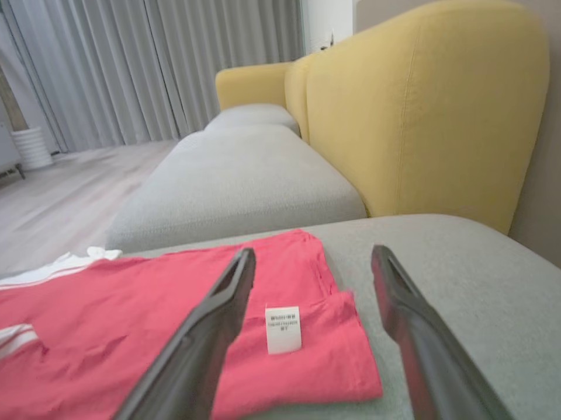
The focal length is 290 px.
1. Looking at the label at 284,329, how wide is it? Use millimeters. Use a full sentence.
The label at 284,329 is roughly 26mm across.
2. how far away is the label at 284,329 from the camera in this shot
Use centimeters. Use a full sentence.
The label at 284,329 has a depth from the camera of 21.4cm.
